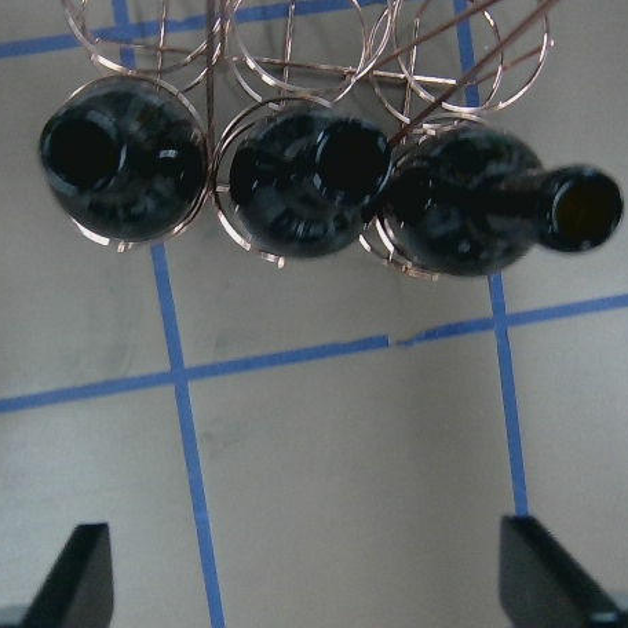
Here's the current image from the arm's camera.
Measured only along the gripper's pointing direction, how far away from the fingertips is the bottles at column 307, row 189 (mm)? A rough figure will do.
76 mm
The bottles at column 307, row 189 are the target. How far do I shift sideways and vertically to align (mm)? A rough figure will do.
7 mm to the right, then 91 mm up
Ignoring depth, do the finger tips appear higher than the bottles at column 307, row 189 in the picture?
no
